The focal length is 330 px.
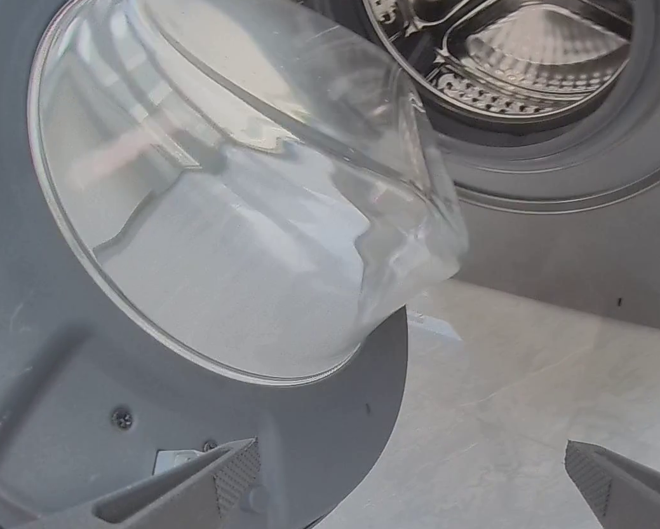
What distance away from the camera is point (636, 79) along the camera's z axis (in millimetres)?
161

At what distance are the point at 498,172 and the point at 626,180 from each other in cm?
14.0

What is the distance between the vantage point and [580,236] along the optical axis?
1.040ft

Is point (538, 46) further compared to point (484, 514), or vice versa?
point (538, 46)

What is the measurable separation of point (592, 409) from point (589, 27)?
0.576m

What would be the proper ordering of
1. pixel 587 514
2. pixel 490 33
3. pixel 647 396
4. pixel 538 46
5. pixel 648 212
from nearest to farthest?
pixel 648 212, pixel 587 514, pixel 647 396, pixel 538 46, pixel 490 33

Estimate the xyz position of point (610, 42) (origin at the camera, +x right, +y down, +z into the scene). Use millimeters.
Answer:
(396, -349, 325)

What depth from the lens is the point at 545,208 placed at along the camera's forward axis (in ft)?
1.070

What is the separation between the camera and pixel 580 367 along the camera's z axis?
1.279ft

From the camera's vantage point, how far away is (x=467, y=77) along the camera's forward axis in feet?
1.734

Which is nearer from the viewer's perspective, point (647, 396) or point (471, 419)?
point (647, 396)

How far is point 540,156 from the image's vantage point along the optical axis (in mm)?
280

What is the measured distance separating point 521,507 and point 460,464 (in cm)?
11.1

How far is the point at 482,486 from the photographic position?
1.250ft

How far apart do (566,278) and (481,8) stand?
1.503 feet

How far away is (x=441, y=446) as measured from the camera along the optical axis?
45.7cm

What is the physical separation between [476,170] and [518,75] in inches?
11.00

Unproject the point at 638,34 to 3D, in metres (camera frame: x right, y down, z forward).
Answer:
(0.201, -0.168, 0.137)

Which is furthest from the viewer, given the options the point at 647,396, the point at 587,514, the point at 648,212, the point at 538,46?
the point at 538,46

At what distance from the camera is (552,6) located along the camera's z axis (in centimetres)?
34.6

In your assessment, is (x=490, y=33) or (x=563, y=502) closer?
(x=563, y=502)

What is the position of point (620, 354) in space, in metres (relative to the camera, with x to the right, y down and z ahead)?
(0.424, 0.134, 0.359)

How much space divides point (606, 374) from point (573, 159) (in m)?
0.334
